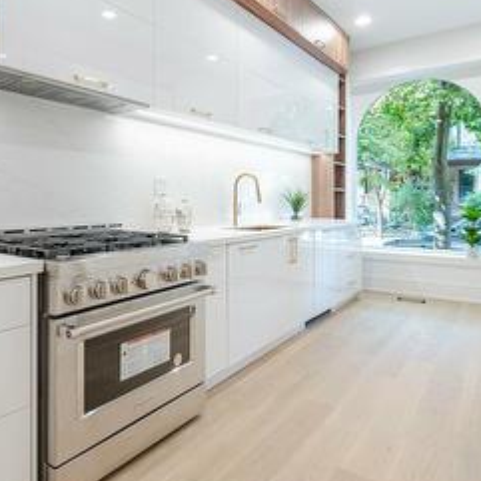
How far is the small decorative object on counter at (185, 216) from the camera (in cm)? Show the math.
Edges: (183, 198), (185, 234)
Real size ≈ 23.0 cm
Size in the image = sqrt((185 - 183)^2 + (234 - 198)^2) = 36 px
Focal length ≈ 430 px
Distance from the camera = focal length * real size / size in the image = 430 * 23.0 / 36 = 274.7 cm
